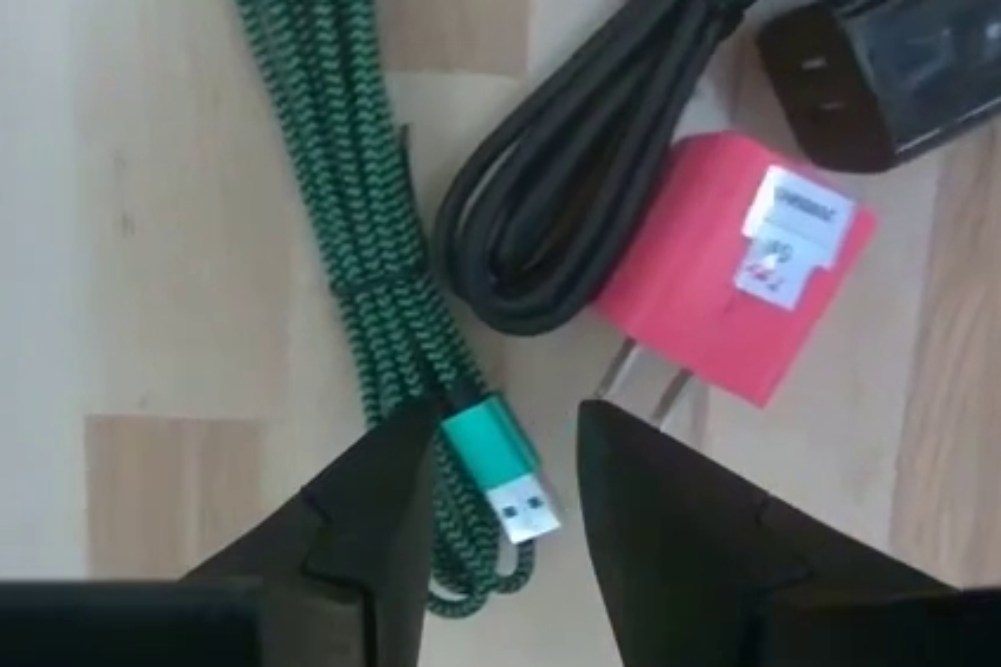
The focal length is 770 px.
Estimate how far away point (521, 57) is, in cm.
15.4
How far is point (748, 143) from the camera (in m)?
0.127
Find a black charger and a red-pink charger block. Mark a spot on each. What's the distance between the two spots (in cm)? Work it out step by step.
Black charger: pixel (933, 31), depth ≈ 12.3 cm
Red-pink charger block: pixel (730, 266), depth ≈ 12.8 cm
Difference in the image plane ≈ 4.9 cm
Depth difference = 12.8 - 12.3 = 0.5 cm
Total distance = √(difference in the image plane² + depth difference²) = √(4.9² + 0.5²) = 4.9 cm
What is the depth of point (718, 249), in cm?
12.8
